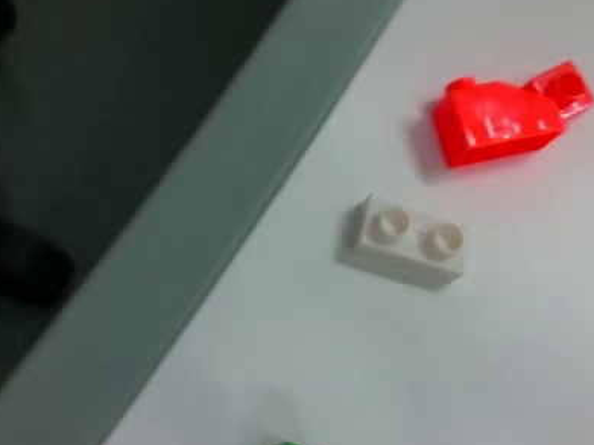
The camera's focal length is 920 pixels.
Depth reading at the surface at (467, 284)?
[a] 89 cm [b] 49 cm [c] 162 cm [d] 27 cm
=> d
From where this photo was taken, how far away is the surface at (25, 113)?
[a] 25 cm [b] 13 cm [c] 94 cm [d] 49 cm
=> a
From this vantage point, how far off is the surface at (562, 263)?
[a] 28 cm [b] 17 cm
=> a
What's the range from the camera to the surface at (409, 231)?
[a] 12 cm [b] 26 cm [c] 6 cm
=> b
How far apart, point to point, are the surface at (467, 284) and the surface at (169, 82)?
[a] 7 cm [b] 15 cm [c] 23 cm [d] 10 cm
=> d
